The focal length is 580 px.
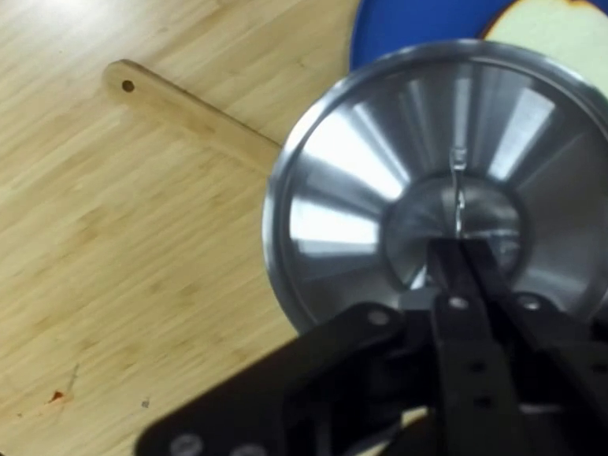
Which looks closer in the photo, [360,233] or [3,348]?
[360,233]

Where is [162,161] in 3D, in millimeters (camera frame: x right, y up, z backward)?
(-95, 46, -402)

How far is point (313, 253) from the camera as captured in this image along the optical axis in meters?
0.193

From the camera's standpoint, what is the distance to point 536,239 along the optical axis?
180 millimetres

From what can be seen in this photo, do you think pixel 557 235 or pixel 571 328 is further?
pixel 557 235

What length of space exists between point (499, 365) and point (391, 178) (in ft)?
0.323

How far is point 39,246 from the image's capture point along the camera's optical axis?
425 mm

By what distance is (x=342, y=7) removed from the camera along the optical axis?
361mm

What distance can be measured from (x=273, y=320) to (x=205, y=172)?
0.134 metres

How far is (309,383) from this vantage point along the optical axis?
0.329 feet

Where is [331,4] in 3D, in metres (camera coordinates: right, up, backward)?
(0.018, 0.141, -0.360)

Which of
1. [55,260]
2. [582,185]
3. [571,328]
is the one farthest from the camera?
[55,260]

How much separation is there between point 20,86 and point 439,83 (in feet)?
0.977

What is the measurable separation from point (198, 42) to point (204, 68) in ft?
0.052

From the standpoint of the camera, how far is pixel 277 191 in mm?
192

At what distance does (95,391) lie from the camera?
0.485 metres

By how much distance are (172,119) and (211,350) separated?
192 millimetres

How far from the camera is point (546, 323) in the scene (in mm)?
116

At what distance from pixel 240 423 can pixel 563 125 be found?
13.8 centimetres

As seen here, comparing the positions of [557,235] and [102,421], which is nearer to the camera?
[557,235]

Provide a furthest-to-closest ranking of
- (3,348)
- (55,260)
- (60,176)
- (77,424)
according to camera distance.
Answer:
(77,424) > (3,348) > (55,260) > (60,176)

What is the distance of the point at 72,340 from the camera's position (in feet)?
1.517

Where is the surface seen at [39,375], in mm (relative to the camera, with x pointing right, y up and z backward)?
(-203, -114, -475)
